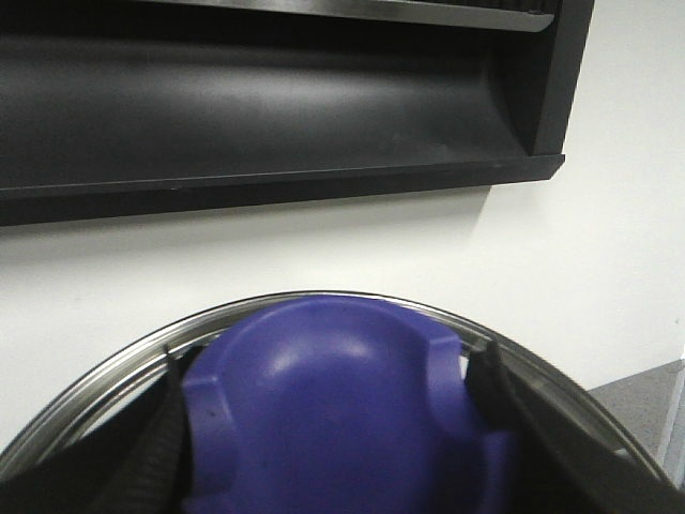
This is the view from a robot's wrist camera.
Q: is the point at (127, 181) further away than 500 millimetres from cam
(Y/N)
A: N
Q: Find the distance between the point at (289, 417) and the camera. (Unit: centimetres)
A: approx. 9.4 centimetres
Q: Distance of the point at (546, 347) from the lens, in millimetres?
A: approx. 623 millimetres
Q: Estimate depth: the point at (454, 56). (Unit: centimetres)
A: approx. 43.4 centimetres
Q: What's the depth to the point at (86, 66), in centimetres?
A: approx. 31.3 centimetres
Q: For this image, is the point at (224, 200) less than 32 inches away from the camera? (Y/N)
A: Y
